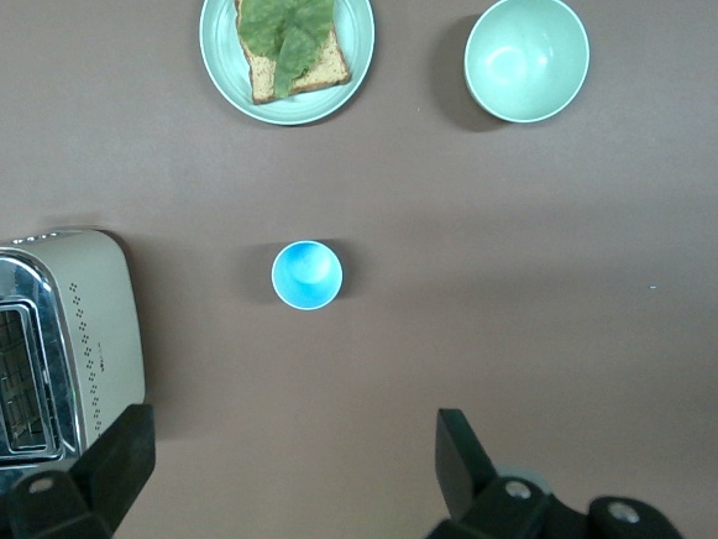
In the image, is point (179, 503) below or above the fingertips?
below

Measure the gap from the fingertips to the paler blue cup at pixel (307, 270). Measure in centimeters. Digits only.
43.9

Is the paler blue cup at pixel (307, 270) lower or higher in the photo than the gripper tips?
higher

